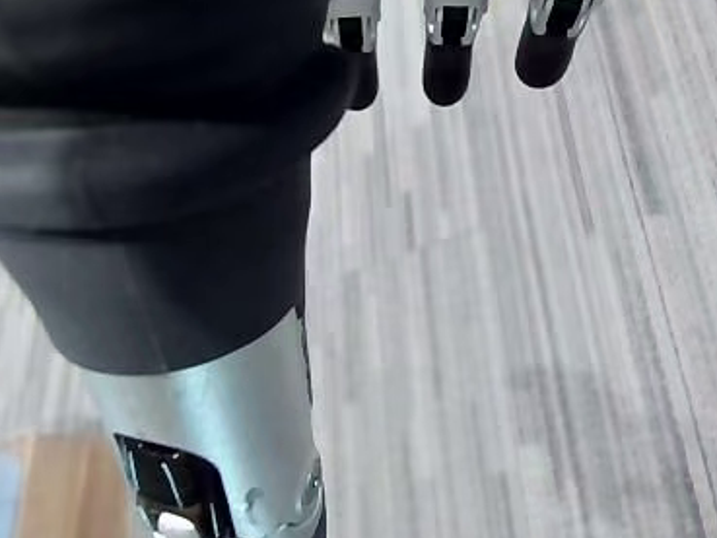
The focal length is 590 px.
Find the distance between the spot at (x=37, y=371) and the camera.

1.572 m

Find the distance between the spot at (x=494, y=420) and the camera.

0.706 m

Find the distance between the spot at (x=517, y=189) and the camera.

0.744 m

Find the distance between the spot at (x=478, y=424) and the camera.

0.719 m

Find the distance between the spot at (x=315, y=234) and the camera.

0.972 m

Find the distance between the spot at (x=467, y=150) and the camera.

0.808 m

